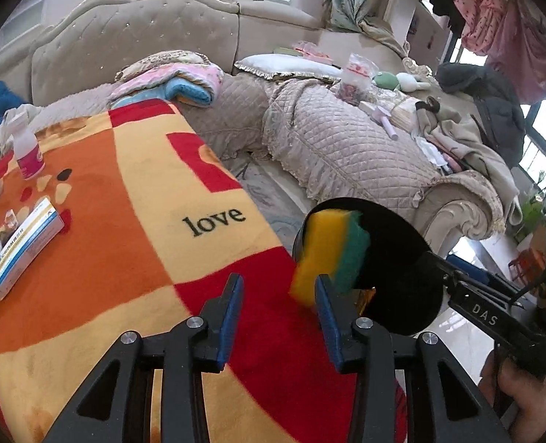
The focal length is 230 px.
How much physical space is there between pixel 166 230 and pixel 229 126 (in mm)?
944

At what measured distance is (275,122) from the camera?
1.022 metres

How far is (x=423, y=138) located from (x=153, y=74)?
1.156m

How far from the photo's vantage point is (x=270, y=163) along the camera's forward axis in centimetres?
115.4

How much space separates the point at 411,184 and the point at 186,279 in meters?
0.673

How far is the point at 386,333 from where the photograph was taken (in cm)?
6.9

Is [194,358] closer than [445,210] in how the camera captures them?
Yes

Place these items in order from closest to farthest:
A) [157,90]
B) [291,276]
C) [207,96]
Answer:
[291,276] < [157,90] < [207,96]

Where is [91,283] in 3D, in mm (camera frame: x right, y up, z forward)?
(-147, -49, 134)

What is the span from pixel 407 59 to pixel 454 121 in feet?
2.122

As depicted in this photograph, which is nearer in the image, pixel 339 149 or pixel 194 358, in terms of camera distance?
pixel 194 358

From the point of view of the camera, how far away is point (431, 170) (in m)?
0.660

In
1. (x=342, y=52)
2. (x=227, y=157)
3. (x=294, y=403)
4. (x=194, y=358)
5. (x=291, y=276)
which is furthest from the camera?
(x=342, y=52)

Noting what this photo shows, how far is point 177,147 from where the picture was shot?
0.927 feet

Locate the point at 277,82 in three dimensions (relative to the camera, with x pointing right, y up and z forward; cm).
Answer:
(1.9, 76.1, 107.5)

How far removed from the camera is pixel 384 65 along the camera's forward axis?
1.101 metres

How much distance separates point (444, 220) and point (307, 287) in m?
0.582

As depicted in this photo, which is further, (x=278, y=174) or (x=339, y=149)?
(x=278, y=174)

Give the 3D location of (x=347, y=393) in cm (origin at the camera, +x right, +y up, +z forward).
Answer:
(5.1, -12.0, 11.7)

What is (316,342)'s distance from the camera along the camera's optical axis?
14.5cm

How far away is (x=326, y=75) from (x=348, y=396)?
1.530m

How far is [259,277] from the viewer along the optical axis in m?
0.176

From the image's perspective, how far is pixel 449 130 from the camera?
743 millimetres
